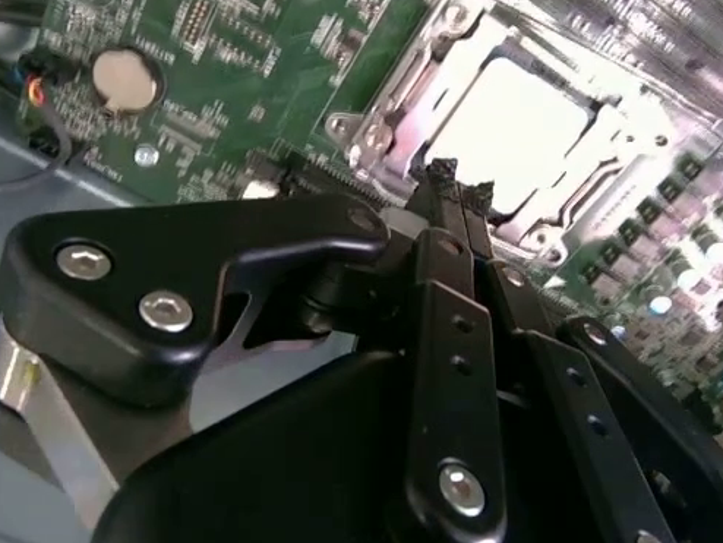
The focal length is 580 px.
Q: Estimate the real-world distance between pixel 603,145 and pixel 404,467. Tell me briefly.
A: Pixel 404,467 lies at a distance from pixel 603,145 of about 15.6 centimetres.
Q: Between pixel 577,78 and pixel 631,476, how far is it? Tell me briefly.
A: The distance from pixel 631,476 to pixel 577,78 is 13.8 centimetres.
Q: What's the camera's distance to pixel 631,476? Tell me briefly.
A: From where the picture was taken, pixel 631,476 is about 7.4 centimetres away.
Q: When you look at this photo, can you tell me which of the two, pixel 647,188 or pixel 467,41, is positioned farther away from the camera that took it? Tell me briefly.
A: Of pixel 647,188 and pixel 467,41, the more remote from the camera is pixel 647,188.
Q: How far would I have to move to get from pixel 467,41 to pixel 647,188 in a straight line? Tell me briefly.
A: From pixel 467,41 to pixel 647,188 it is 8.5 centimetres.
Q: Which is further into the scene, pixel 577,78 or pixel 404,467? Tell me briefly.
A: Seen from the camera, of pixel 577,78 and pixel 404,467 the further one is pixel 577,78.
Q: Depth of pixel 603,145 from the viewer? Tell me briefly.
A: The distance from the camera to pixel 603,145 is 18.5 centimetres.
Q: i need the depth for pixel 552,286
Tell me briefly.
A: Pixel 552,286 has a depth from the camera of 22.5 centimetres.
